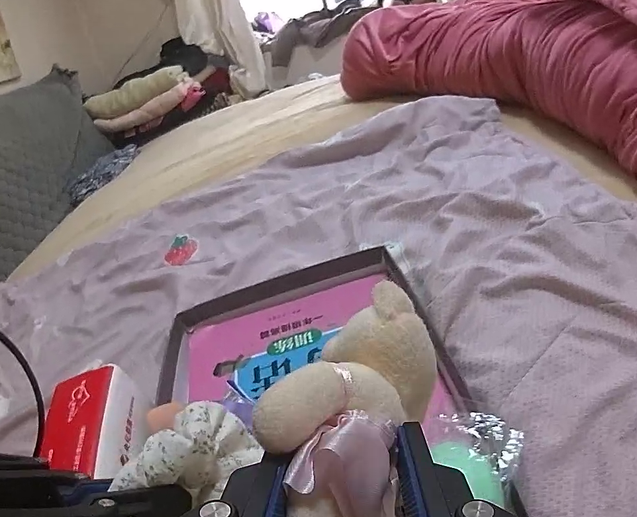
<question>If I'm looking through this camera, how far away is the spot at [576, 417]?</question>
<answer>0.207 metres</answer>
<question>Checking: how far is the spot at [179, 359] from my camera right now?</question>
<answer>0.367 metres</answer>
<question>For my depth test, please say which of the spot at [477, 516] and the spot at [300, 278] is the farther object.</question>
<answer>the spot at [300, 278]</answer>
